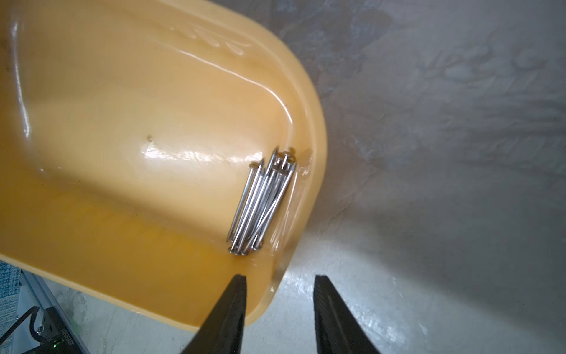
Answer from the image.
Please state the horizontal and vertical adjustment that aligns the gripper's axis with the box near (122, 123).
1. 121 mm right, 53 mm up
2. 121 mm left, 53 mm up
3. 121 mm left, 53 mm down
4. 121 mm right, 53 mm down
2. 121 mm left, 53 mm up
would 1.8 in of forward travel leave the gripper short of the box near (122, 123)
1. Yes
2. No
1. Yes
